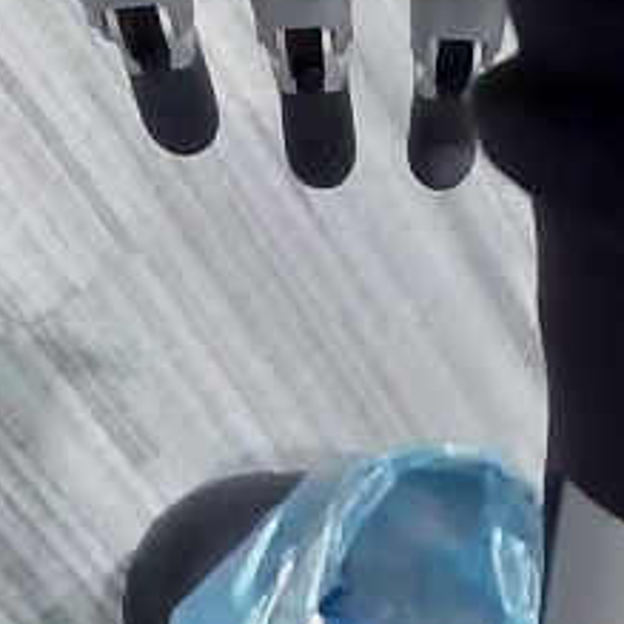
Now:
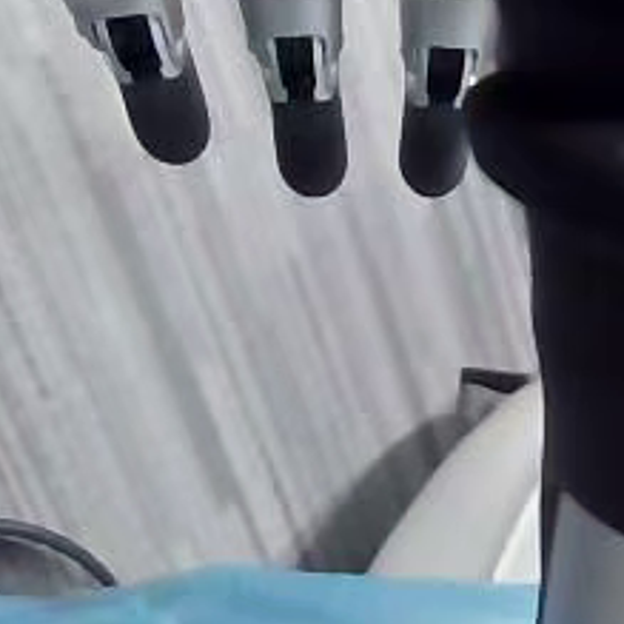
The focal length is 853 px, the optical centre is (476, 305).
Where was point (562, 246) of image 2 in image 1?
on the gripper
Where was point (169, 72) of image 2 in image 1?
on the gripper
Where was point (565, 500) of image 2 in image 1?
on the gripper
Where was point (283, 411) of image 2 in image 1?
hidden
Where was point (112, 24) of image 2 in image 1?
on the gripper
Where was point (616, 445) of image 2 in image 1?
on the gripper
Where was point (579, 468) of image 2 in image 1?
on the gripper
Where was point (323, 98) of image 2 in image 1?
on the gripper
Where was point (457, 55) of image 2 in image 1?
on the gripper
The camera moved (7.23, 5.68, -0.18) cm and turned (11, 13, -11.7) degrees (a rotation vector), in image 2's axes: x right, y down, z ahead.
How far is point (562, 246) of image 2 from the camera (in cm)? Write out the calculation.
In image 1: it moves with the camera, so can't triangulate
Depth ≈ 6.0 cm
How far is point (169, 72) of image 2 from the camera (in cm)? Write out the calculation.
In image 1: it moves with the camera, so can't triangulate
Depth ≈ 16.5 cm
